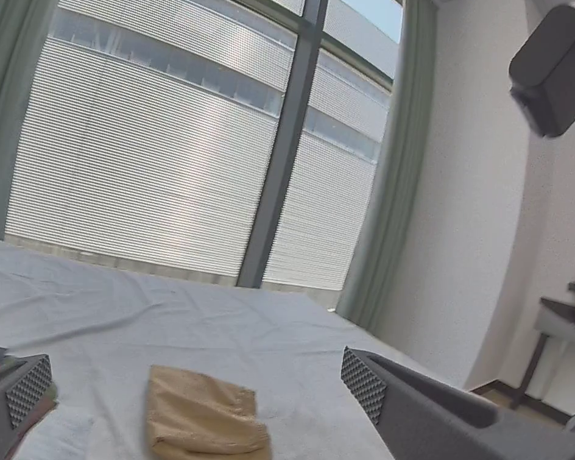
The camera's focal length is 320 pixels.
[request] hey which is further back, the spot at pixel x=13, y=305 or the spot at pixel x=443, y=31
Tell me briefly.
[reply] The spot at pixel x=443, y=31 is further away.
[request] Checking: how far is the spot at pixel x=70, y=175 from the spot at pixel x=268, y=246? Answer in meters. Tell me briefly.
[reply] Close to 1.14 m.
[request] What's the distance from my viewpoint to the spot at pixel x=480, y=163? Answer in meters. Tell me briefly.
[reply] Depth: 2.08 m.
